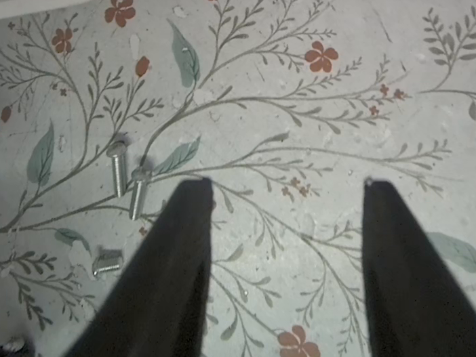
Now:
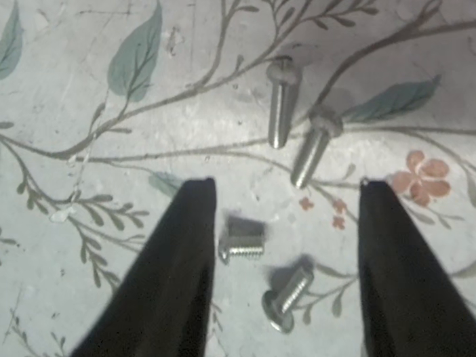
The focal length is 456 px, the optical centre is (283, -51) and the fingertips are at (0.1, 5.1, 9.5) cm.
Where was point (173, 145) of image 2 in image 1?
[66, 209]
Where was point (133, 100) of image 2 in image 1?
[42, 184]
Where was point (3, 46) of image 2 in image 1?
out of view
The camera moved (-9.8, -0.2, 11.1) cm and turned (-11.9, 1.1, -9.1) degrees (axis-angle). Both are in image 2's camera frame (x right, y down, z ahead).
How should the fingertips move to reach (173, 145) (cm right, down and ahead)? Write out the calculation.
Match in image 1: (66, 209)
Lens distortion: small
Without the rotation = (66, 209) rotated by (11.9, -1.1, 9.1) degrees = (45, 63)
Shift in x = 45 − 173 = -128 px
Pixels from centre = 45 − 283 = -238 px
Depth = (focal length × move right − pixels from centre × move ahead) ÷ shift = (456 × (-9.8) − (-238) × 11.1) ÷ (-128) = (-4468.8 − (-2641.8)) ÷ (-128) = -1827 ÷ (-128) = 14.3 cm
Right of the camera ≈ -3.5 cm
Down from the camera ≈ 5.8 cm
Offset = (right, down, depth) − fingertips = (-3.5, 5.8, 14.3) − (0.1, 5.1, 9.5) = (-3.6, 0.7, 4.8) cm
Would the fingertips close on that exact spot? no
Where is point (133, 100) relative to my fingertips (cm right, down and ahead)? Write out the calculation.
Match in image 1: (42, 184)
Lens distortion: small
Without the rotation = (42, 184) rotated by (11.9, -1.1, 9.1) degrees = (23, 39)
Shift in x = 23 − 133 = -110 px
Pixels from centre = 23 − 283 = -260 px
Depth = (focal length × move right − pixels from centre × move ahead) ÷ shift = (456 × (-9.8) − (-260) × 11.1) ÷ (-110) = (-4468.8 − (-2886)) ÷ (-110) = -1582.8 ÷ (-110) = 14.4 cm
Right of the camera ≈ -4.7 cm
Down from the camera ≈ 4.5 cm
Offset = (right, down, depth) − fingertips = (-4.7, 4.5, 14.4) − (0.1, 5.1, 9.5) = (-4.8, -0.6, 4.9) cm
Would the fingertips close on that exact spot? no
